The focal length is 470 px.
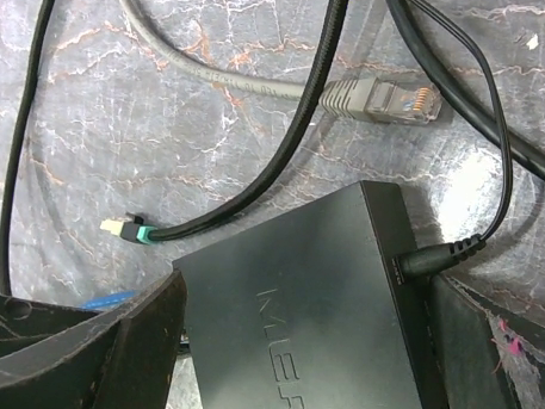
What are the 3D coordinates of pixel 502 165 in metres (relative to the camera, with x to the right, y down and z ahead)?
(0.069, -0.012, 0.135)

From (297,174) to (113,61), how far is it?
0.16m

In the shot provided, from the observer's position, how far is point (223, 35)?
220 millimetres

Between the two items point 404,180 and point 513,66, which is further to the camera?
point 404,180

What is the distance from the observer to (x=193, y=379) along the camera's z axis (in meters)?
0.23

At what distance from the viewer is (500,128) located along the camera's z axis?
0.13 m

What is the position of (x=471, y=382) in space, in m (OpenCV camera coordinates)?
(0.047, 0.042, 0.105)

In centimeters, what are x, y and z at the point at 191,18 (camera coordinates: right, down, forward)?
(-4.0, -9.2, 23.7)

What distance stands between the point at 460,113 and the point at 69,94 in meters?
0.27

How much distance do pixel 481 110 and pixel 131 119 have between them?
0.20 m

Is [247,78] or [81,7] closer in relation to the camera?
[247,78]

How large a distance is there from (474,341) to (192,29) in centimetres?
19.8

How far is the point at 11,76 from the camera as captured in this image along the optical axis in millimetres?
397

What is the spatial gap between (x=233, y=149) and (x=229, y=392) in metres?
0.10

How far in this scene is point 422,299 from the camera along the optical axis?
14.1cm

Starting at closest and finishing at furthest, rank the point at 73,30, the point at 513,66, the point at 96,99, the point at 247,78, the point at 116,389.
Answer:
the point at 116,389
the point at 513,66
the point at 247,78
the point at 96,99
the point at 73,30

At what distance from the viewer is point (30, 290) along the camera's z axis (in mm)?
370

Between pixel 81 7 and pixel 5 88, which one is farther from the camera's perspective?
pixel 5 88

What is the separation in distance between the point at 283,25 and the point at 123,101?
4.90 inches

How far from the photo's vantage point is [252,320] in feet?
0.55

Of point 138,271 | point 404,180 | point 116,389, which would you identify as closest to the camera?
point 116,389

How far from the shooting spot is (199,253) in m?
0.18

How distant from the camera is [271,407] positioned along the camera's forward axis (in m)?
0.16
